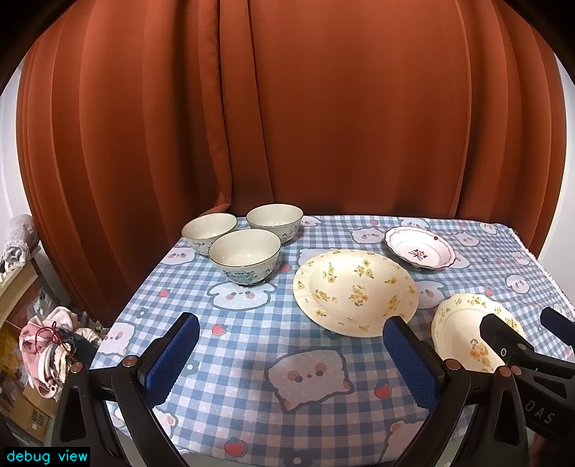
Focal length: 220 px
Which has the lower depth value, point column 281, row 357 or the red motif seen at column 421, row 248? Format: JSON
{"result": "point column 281, row 357"}

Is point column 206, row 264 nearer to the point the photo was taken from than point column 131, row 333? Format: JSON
{"result": false}

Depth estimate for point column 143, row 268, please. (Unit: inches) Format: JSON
{"result_in": 27.1}

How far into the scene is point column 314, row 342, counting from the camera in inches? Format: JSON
{"result_in": 11.5}

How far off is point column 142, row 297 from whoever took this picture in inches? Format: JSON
{"result_in": 14.2}

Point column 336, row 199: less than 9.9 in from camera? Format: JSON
{"result": false}

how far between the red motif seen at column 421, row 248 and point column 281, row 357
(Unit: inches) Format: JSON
{"result_in": 16.2}

